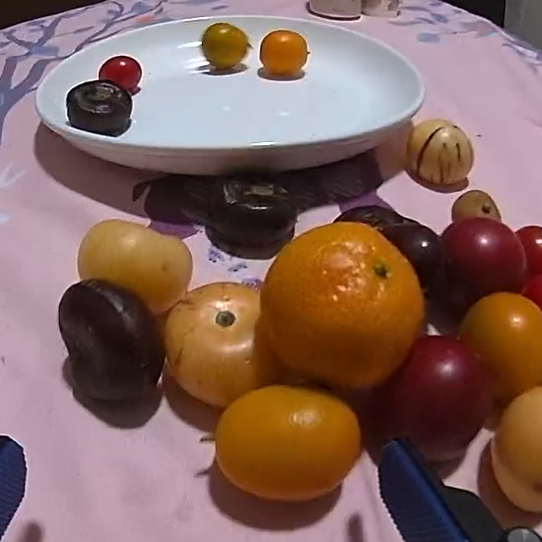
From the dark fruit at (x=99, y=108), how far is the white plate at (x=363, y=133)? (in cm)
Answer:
Approximately 15.5 centimetres
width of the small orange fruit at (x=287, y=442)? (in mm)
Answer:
Approximately 41 millimetres
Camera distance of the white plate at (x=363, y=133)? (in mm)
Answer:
Approximately 209 millimetres
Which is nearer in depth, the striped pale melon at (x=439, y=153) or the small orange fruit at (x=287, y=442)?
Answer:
The small orange fruit
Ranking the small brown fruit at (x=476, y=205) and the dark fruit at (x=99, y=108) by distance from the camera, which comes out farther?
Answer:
The dark fruit
